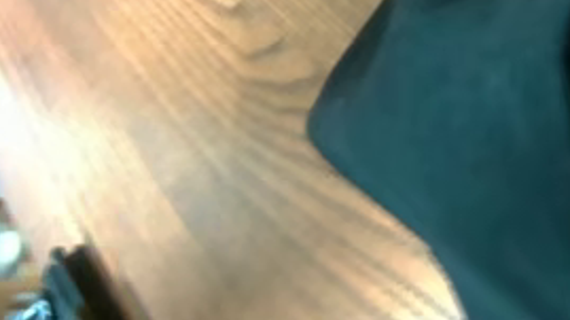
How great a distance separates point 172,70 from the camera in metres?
0.402

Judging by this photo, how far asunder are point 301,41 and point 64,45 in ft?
0.823

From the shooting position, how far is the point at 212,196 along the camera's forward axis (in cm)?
37.0

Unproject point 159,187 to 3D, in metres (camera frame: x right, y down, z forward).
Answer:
(-0.068, 0.015, 0.409)

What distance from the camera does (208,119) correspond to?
37.3cm

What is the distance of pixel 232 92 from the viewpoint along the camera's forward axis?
35.9cm

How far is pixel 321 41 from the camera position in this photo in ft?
1.011

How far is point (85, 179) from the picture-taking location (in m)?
0.481

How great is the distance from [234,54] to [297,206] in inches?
3.55

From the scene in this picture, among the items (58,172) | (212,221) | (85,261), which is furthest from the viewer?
(58,172)

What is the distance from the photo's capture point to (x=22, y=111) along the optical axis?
563 millimetres

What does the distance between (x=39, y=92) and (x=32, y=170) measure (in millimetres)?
58

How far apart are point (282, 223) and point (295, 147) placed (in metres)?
0.036

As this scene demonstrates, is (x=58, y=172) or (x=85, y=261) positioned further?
(x=58, y=172)

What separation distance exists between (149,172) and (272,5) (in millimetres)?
137

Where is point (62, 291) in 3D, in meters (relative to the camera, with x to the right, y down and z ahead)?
(-0.131, 0.080, 0.450)

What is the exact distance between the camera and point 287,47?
32.5 centimetres

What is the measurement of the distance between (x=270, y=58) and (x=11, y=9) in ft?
1.090

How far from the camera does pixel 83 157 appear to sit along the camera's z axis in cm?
48.5

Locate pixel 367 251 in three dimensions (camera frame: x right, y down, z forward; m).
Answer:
(0.035, 0.038, 0.284)

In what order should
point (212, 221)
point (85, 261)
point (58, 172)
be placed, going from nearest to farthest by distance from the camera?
point (212, 221) → point (85, 261) → point (58, 172)

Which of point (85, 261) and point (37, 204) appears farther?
point (37, 204)
